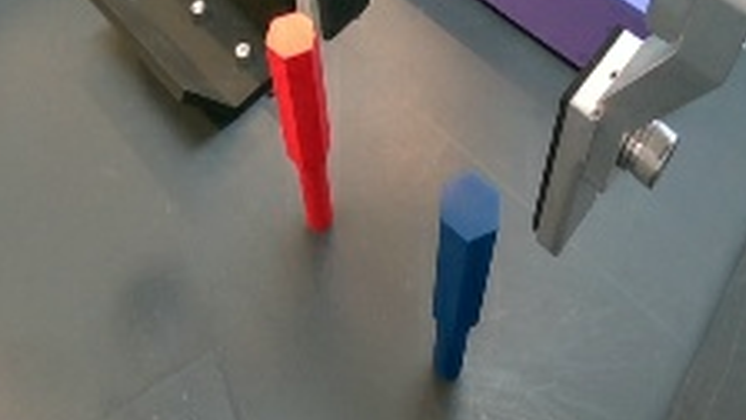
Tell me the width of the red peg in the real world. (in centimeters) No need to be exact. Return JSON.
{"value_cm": 2}
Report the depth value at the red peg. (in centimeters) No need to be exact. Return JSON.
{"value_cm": 21}
